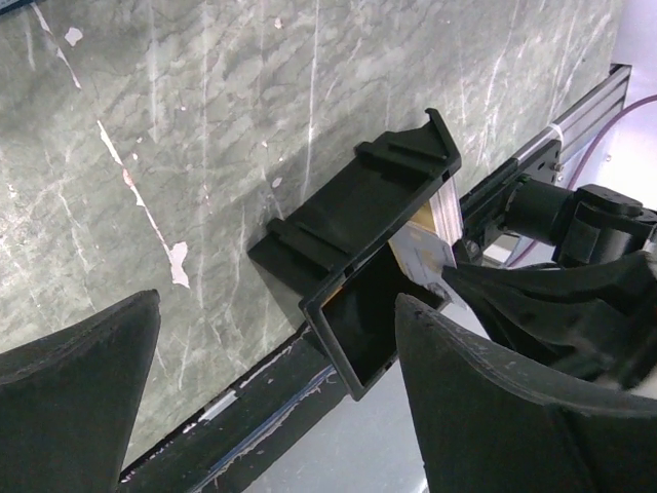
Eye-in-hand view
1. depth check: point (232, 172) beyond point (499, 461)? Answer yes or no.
yes
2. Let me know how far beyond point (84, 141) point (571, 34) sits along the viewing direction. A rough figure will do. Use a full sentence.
Relative to point (84, 141), point (571, 34) is further back by 28 centimetres.
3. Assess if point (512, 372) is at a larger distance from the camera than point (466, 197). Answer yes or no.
no
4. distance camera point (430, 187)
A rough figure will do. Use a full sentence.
The estimated depth of point (430, 187) from the camera is 28 centimetres.
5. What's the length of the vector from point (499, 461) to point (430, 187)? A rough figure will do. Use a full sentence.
The direct distance between point (499, 461) and point (430, 187) works out to 21 centimetres.
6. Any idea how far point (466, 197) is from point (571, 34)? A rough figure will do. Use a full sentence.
The distance of point (466, 197) from point (571, 34) is about 21 centimetres.
